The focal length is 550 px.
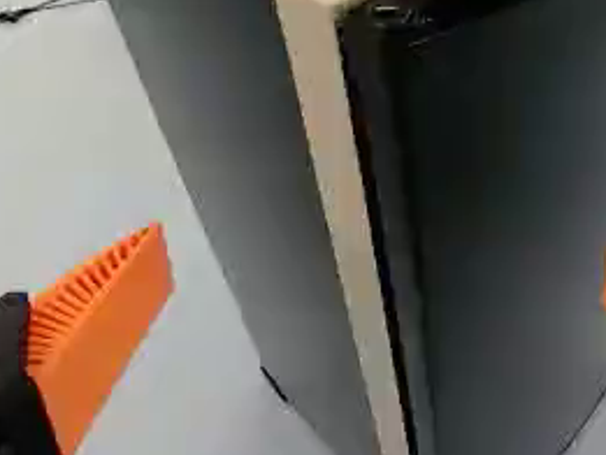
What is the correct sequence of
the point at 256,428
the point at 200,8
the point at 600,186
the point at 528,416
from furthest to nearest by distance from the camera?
the point at 256,428
the point at 528,416
the point at 600,186
the point at 200,8

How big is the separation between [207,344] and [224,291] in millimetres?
116

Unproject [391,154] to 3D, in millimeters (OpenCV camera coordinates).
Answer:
(45, -37, 277)

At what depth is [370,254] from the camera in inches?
14.21

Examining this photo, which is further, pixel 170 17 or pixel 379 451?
pixel 379 451

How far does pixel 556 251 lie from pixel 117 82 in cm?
175.8

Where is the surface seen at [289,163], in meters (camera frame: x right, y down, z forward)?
(-0.009, -0.044, 0.383)

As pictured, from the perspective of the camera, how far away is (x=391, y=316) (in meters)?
0.403

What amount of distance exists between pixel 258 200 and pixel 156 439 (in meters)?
0.656

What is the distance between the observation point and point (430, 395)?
427 millimetres

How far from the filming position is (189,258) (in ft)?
4.178

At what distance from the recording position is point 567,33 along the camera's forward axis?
0.299 metres

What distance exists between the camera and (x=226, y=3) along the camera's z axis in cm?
32.5

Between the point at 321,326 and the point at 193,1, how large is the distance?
316 mm

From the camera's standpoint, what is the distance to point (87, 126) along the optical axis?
5.712 ft

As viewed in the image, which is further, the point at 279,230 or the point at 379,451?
the point at 379,451

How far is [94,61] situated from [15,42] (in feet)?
1.560

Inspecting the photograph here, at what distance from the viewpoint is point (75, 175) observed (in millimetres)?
1579

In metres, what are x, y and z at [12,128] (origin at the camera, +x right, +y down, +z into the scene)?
(-0.865, -0.310, 1.806)

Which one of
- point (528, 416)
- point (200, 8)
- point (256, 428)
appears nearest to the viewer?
point (200, 8)

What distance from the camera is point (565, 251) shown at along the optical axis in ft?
1.522

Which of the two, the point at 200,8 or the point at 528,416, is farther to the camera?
the point at 528,416

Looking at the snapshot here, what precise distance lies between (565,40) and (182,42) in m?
0.277
